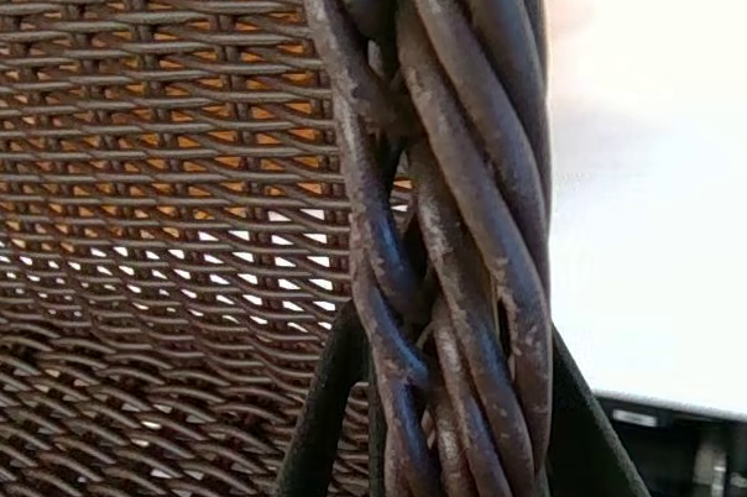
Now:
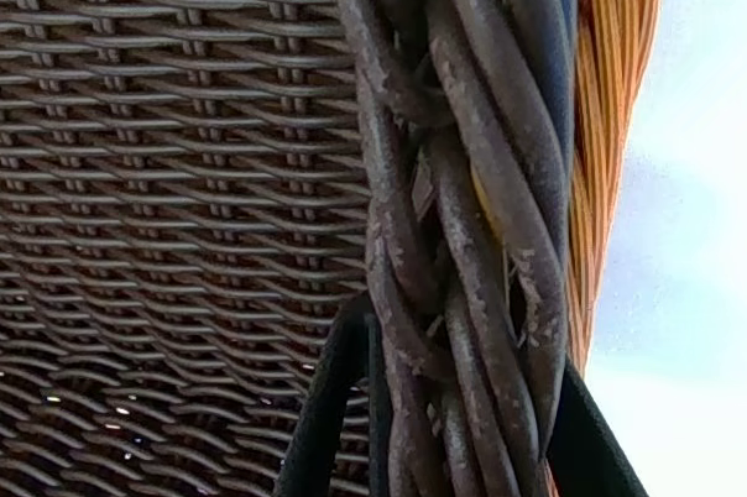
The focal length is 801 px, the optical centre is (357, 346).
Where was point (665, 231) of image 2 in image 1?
out of view
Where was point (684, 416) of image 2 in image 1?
out of view
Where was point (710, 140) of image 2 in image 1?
out of view
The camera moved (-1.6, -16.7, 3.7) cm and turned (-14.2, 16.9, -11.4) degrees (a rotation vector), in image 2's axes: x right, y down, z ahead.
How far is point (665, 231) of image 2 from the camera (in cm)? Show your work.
Same point in image 1: out of view, so can't triangulate
Depth by eye ≈ 24.9 cm
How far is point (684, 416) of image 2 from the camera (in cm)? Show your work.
Same point in image 1: out of view, so can't triangulate
Depth by eye ≈ 27.3 cm
